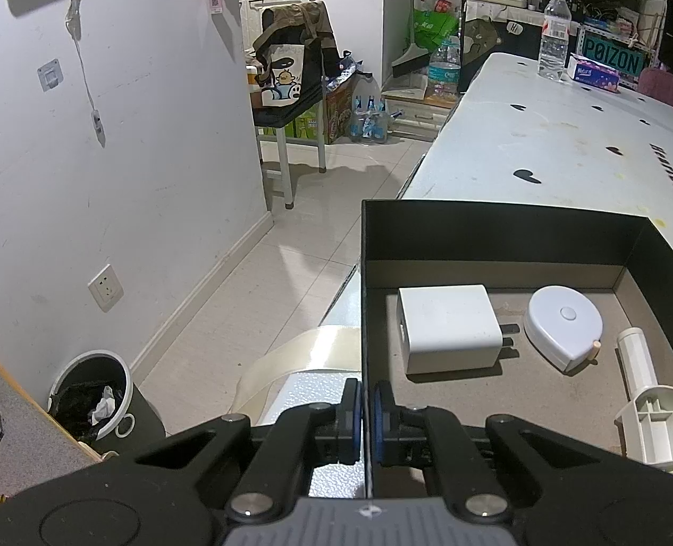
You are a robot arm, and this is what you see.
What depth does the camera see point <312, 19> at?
~128.2 cm.
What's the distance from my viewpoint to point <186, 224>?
~111.8 cm.
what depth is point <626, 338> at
~19.1 cm.
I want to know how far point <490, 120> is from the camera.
~49.5 cm.
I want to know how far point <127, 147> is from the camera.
~83.9 cm.
